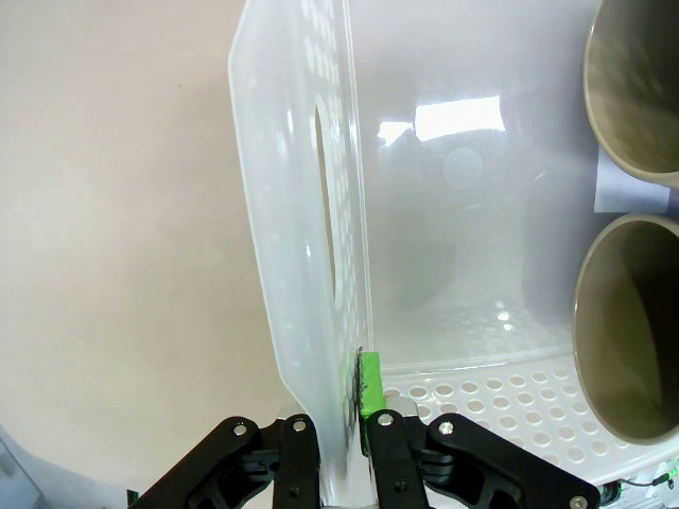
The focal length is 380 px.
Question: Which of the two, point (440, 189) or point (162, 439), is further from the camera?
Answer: Point (162, 439) is the farther one.

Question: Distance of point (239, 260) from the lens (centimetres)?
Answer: Point (239, 260) sits about 17.9 cm away.

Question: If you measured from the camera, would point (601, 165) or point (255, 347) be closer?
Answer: Point (601, 165) is closer to the camera.

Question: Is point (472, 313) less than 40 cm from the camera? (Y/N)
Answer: Y

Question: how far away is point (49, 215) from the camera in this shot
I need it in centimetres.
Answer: Maybe 18.2 cm.

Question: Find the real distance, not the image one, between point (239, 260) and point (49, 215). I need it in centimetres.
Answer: The distance is about 12.8 cm.

